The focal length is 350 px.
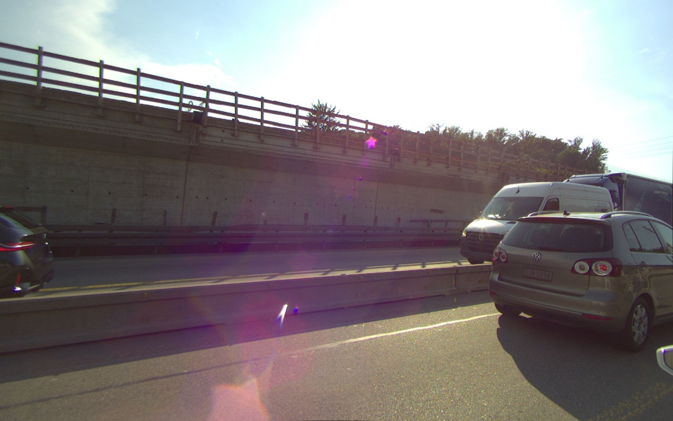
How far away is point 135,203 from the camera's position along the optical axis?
13522mm

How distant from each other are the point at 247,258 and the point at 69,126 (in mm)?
7640

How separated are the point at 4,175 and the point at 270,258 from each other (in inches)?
376

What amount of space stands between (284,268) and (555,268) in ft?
20.3

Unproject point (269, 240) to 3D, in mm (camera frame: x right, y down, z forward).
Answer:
(-2731, 1042, 13532)

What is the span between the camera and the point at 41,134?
38.1 ft

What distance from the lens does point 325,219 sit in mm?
17992

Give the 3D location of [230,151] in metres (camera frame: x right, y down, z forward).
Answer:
(-4.55, -2.47, 14.51)

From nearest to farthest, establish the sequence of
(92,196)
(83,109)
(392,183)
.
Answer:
1. (83,109)
2. (92,196)
3. (392,183)

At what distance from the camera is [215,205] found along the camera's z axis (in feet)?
49.4

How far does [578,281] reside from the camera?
3.48 metres

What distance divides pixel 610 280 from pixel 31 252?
6.62m

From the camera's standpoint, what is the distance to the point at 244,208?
15768 mm

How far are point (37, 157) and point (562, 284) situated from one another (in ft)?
50.8

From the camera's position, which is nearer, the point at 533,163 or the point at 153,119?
the point at 153,119

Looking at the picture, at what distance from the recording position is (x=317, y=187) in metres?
17.7

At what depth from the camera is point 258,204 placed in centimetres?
1611

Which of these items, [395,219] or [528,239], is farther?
[395,219]

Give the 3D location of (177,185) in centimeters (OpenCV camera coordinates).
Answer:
(-665, -109, 1424)

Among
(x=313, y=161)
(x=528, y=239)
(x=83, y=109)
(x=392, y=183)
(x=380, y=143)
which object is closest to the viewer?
(x=528, y=239)

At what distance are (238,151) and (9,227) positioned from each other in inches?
428

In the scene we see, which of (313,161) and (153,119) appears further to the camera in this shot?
(313,161)

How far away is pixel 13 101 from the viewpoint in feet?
35.4
